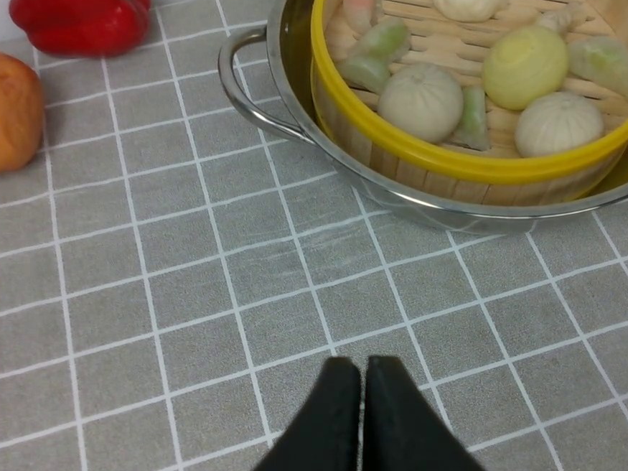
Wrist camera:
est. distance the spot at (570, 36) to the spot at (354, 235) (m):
0.203
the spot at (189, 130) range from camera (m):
0.458
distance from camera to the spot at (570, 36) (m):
0.436
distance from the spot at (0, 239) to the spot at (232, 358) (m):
0.168
